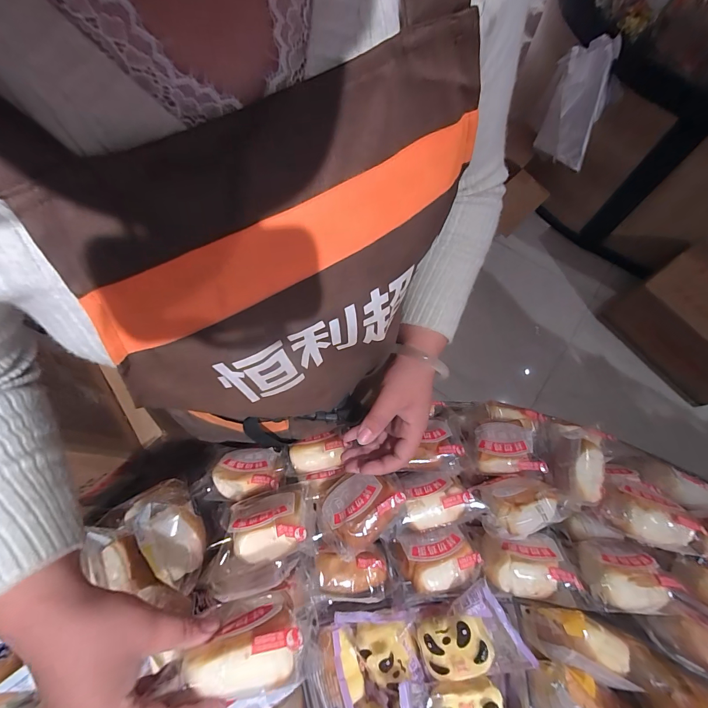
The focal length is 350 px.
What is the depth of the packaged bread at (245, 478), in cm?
50.7
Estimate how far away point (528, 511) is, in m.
0.439
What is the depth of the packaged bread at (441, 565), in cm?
43.8
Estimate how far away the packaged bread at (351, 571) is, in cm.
44.3
